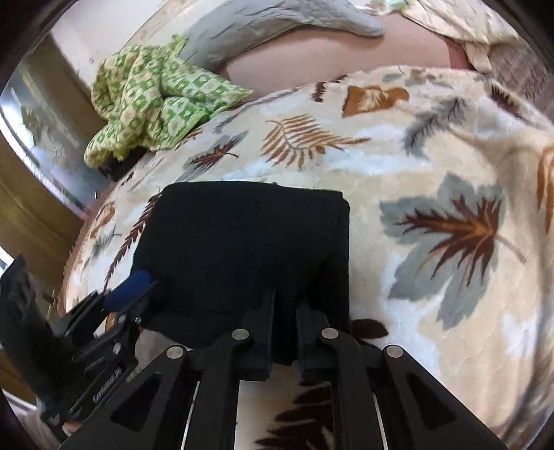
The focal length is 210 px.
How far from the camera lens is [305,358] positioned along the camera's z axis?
0.07 metres

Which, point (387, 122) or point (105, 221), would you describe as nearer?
point (387, 122)

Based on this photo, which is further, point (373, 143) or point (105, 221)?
point (105, 221)

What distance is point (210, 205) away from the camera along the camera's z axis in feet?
0.60

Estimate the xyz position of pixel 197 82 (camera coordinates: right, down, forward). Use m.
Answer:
(-0.230, -0.421, 0.428)

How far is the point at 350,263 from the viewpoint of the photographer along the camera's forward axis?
157mm

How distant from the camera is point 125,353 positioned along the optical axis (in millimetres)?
93

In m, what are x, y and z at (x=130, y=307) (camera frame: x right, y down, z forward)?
(-0.113, 0.051, 0.123)

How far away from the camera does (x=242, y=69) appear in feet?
1.49

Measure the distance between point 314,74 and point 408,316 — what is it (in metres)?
0.57

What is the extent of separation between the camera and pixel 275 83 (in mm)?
468

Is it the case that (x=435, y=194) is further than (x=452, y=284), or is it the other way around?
(x=435, y=194)

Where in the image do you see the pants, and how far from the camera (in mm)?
(242,242), 154 mm

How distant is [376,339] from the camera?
0.12m

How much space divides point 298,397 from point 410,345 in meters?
0.08

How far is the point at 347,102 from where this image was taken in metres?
0.30

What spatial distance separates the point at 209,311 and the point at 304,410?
99 mm

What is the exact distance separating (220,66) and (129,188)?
0.45 m
